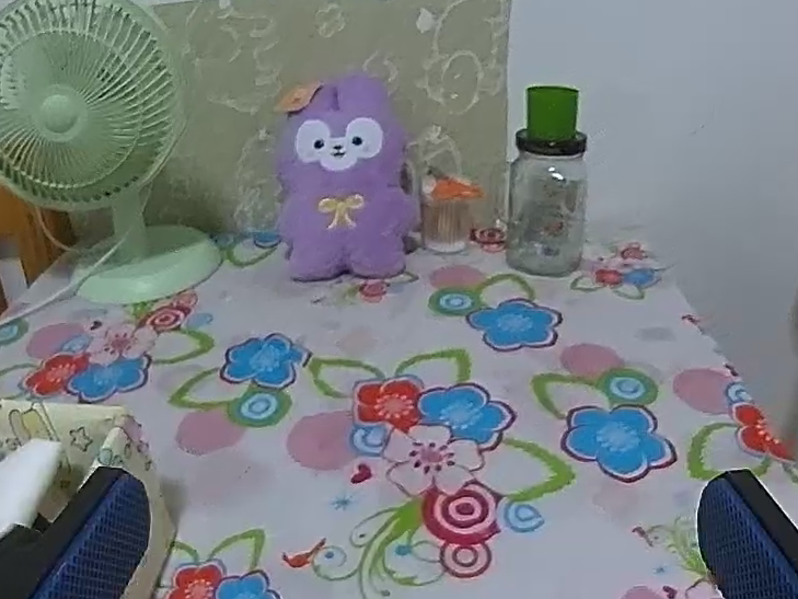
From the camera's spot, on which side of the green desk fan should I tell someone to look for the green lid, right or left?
Right.
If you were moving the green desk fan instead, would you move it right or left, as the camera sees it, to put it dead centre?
Right.
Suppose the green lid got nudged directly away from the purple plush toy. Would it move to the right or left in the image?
Right.
